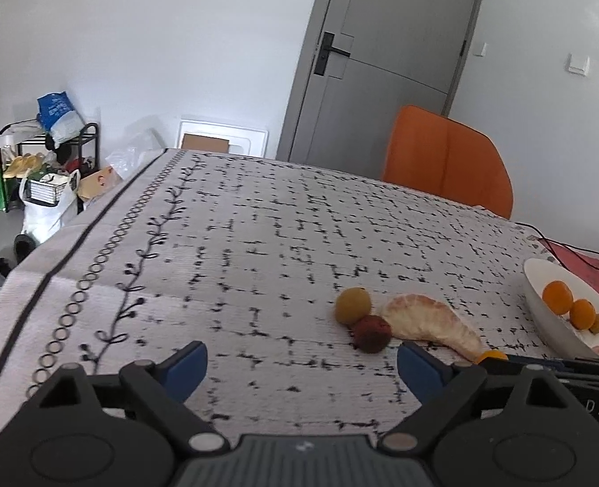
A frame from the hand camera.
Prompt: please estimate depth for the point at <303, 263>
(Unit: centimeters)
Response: The camera is 27.2 cm from the point at <303, 263>.

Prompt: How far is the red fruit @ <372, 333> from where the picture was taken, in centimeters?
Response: It's about 20.2 cm away.

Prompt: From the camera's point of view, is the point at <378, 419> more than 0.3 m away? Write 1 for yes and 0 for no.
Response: 0

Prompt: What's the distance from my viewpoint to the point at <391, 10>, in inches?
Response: About 53.2 in.

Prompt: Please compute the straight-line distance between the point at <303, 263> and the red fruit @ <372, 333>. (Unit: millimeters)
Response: Roughly 91 mm in a straight line.

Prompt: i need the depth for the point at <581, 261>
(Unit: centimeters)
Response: That's 58.5 cm.

